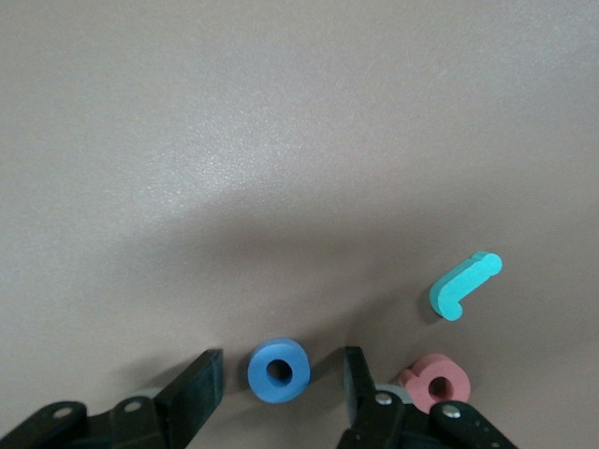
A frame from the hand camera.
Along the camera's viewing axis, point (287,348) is 143 mm out.
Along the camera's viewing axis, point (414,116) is 147 mm out.
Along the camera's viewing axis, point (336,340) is 151 mm out.
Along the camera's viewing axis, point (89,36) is 137 mm out.
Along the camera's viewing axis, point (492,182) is 152 mm out.
